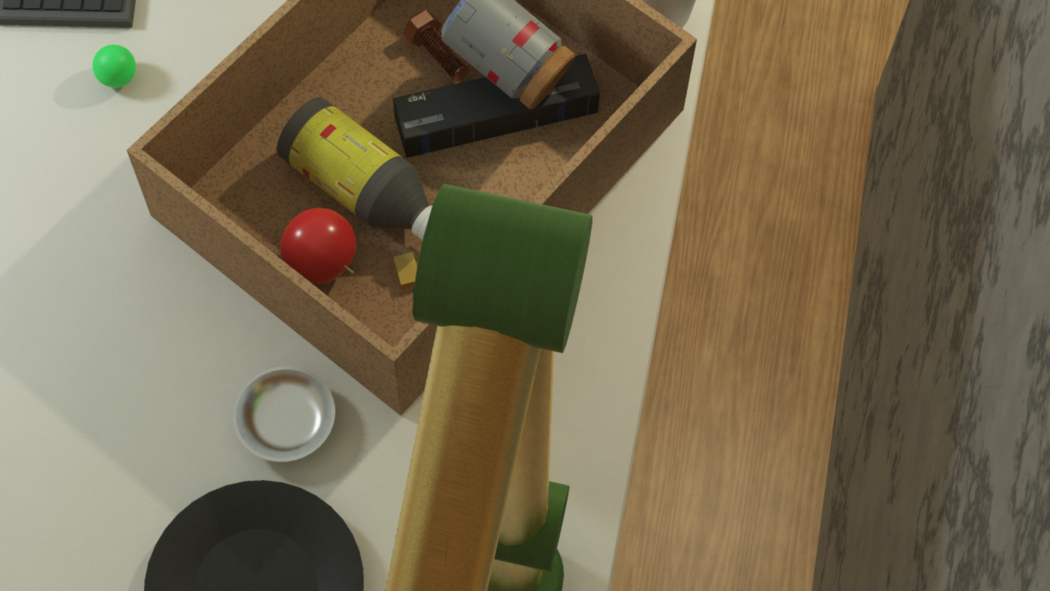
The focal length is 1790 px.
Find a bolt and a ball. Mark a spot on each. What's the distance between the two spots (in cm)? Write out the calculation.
Bolt: at (433, 43), depth ~ 166.7 cm
Ball: at (114, 66), depth ~ 163.9 cm
Gap across the image ~ 29.2 cm
Depth gap = 166.7 - 163.9 = 2.8 cm
Total distance = sqrt(gap across the image**2 + depth gap**2) = sqrt(29.2**2 + 2.8**2) = 29.3 cm
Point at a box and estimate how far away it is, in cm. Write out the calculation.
Pixel: (488, 110)
Opposite edges: (398, 128), (595, 81)
Apparent size = sqrt((595 - 398)**2 + (128 - 81)**2) = 203 px
Physical size ~ 18.6 cm
Depth = focal length * physical size / apparent size = 1790 * 18.6 / 203 = 164.0 cm
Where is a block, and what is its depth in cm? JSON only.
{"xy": [406, 270], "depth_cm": 158.2}
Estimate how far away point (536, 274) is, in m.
0.80
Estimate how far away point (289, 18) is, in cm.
157.8
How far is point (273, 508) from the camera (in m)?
1.49
